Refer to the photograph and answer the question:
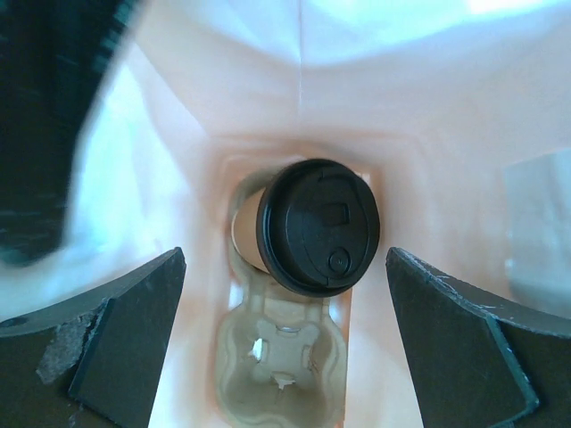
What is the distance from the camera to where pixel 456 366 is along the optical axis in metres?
0.090

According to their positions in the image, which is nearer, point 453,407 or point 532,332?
point 532,332

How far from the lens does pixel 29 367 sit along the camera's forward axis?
61 millimetres

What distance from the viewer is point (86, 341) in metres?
0.078

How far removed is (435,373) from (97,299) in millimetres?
98

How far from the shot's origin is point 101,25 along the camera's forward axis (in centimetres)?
6.4

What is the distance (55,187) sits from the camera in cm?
7.0

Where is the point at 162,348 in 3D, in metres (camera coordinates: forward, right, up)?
(0.125, -0.046, -0.048)

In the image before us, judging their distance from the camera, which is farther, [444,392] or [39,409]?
[444,392]

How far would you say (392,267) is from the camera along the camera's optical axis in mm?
144

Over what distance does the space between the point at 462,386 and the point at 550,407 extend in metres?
0.026

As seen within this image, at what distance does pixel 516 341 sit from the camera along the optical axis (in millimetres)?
66

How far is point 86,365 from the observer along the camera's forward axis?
7.8 centimetres

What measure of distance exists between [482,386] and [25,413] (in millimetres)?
93

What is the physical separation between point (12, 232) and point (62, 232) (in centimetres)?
1.1

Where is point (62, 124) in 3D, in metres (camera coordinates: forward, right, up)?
(0.068, -0.044, 0.018)

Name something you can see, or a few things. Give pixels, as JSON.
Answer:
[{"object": "carrier", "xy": [277, 361]}, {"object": "takeout coffee", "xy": [318, 227]}]
